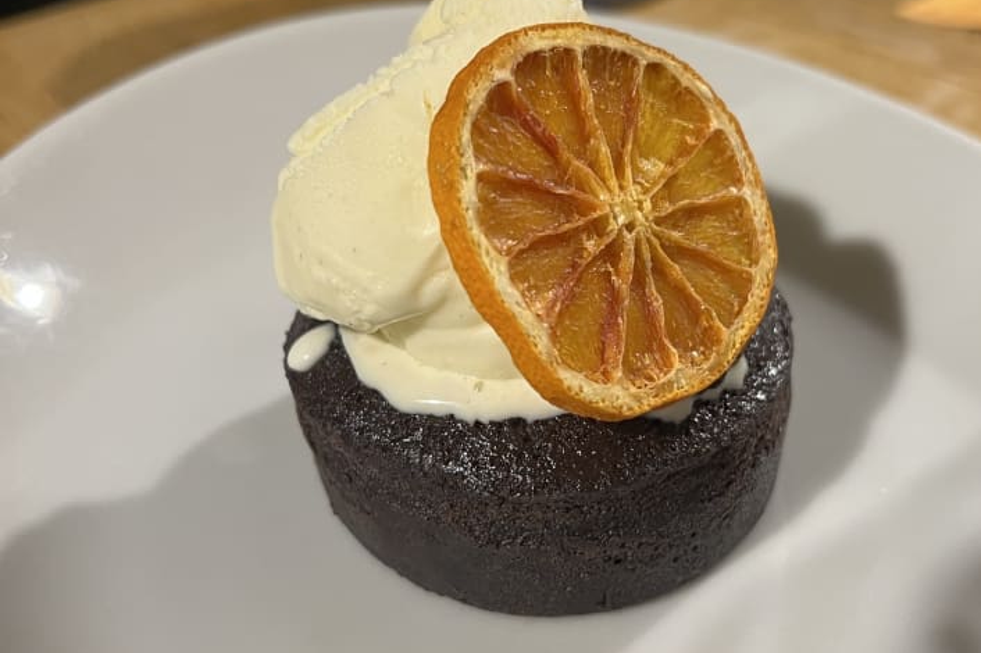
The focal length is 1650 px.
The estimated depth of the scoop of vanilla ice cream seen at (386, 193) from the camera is 24.3 cm.
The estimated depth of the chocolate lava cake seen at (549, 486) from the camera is 24.8 cm.
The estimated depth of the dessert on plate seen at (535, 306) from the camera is 22.8 cm.
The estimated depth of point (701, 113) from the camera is 24.5 cm.
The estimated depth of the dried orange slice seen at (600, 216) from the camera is 23.4 cm.
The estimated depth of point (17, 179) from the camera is 29.5 cm.
